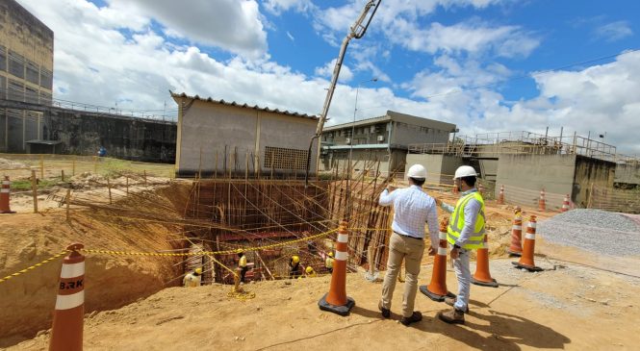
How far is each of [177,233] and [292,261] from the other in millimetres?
3621

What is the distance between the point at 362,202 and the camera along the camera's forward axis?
1207 cm

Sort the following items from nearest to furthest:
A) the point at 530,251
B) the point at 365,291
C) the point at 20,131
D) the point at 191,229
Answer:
the point at 365,291 < the point at 530,251 < the point at 191,229 < the point at 20,131

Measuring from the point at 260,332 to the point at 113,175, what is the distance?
1206 centimetres

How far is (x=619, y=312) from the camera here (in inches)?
145

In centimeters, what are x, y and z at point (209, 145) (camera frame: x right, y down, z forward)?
(-547, -147, 1394)

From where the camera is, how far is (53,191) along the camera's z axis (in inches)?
320

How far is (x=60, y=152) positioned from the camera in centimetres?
2409

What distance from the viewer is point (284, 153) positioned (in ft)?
52.9

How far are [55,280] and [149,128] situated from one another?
2646 centimetres

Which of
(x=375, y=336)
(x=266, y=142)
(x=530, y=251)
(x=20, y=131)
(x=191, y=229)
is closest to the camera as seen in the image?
(x=375, y=336)

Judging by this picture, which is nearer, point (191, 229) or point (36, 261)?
point (36, 261)

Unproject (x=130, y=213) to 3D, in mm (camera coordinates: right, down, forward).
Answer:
(-4929, 976, 7332)

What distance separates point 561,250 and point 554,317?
164 inches

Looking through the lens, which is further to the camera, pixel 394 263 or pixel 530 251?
pixel 530 251

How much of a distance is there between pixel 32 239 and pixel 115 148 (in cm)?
2558

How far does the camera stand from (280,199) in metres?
14.2

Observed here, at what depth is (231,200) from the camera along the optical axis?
12.9 meters

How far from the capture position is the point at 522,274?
4957 millimetres

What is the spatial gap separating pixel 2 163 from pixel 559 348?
21.0m

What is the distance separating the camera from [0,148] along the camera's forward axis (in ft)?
78.1

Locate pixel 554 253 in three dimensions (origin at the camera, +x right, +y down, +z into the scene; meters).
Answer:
(5.35, 1.78, 6.42)

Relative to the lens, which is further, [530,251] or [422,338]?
[530,251]
